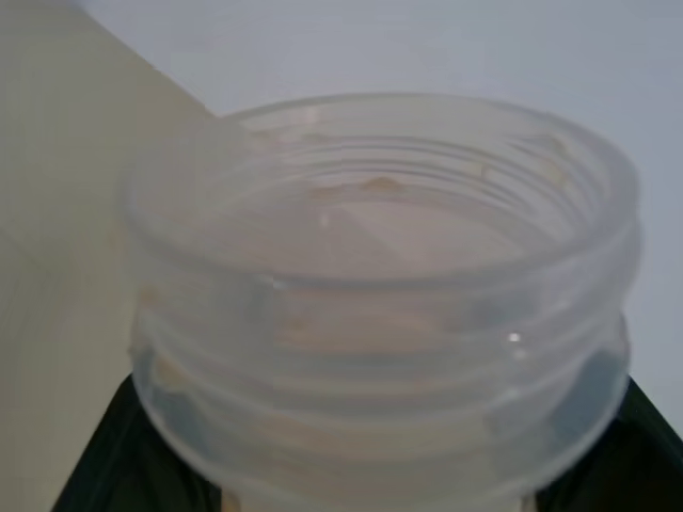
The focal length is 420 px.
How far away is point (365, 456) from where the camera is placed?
0.07 m

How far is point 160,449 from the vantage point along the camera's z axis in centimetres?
6.1

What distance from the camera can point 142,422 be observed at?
0.205 feet

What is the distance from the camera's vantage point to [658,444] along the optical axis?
0.06 metres

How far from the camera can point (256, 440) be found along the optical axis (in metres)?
0.08

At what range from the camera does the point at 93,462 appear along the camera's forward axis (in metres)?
0.06

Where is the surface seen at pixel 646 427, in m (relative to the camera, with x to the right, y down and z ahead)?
(0.046, 0.026, 0.062)

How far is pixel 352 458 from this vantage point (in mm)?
72

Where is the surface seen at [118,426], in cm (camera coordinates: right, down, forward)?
(-3.3, 2.6, 6.3)

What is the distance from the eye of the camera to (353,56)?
1.161 ft

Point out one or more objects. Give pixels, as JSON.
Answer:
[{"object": "clear threaded-mouth container", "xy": [378, 288]}]

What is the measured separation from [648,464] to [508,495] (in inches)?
1.56
